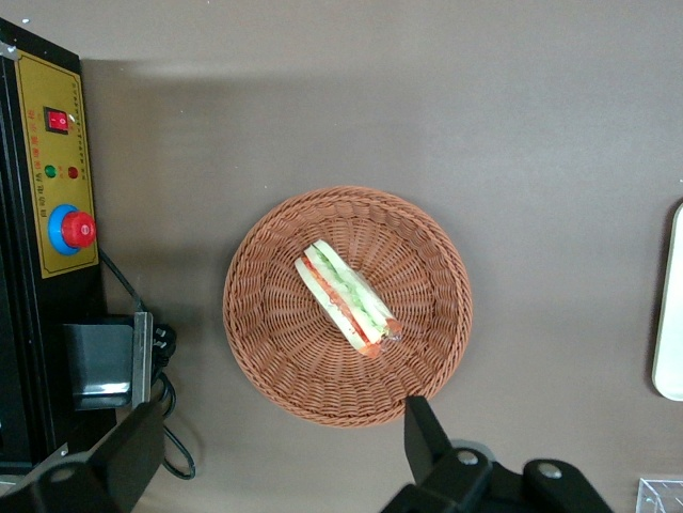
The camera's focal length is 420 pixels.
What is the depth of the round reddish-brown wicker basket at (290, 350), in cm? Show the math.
Real span ≈ 29.1 cm
Edges: (223, 306), (471, 306)
Apparent span = 471 - 223 = 248 px
Depth = focal length * real span / apparent span = 420 * 29.1 / 248 = 49.3 cm
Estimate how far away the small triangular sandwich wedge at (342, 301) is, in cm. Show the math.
Real span ≈ 5.3 cm
Edges: (328, 313), (366, 283)
Apparent span = sqrt((366 - 328)^2 + (313 - 283)^2) = 48 px
Depth = focal length * real span / apparent span = 420 * 5.3 / 48 = 46.4 cm
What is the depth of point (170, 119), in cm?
51.5
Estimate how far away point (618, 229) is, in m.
0.509
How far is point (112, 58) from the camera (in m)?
0.508
